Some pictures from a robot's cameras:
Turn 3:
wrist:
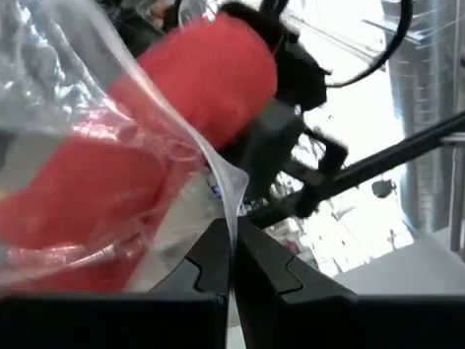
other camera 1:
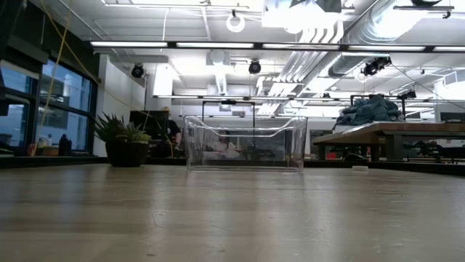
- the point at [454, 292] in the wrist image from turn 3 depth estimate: 94.4in.
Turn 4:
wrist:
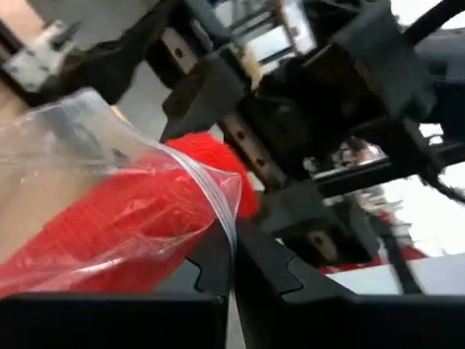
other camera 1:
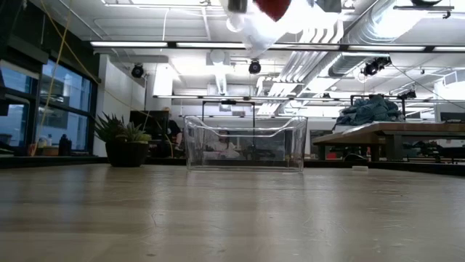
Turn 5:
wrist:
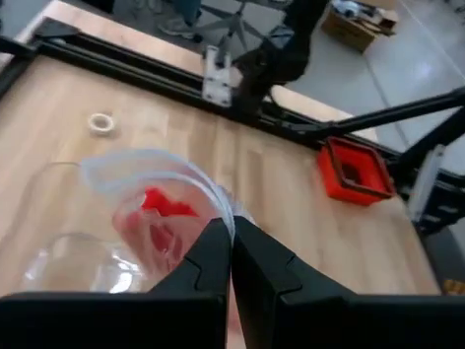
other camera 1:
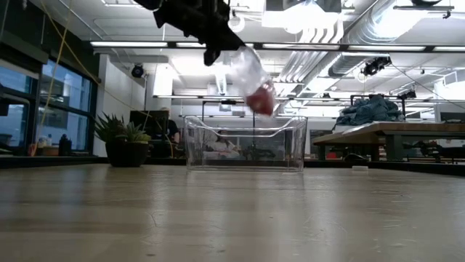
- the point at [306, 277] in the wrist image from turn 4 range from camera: 2.6in.
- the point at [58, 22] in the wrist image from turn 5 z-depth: 20.4in.
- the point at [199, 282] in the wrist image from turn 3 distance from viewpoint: 2.4in.
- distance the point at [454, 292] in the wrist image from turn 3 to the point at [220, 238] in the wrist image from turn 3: 114.8in.
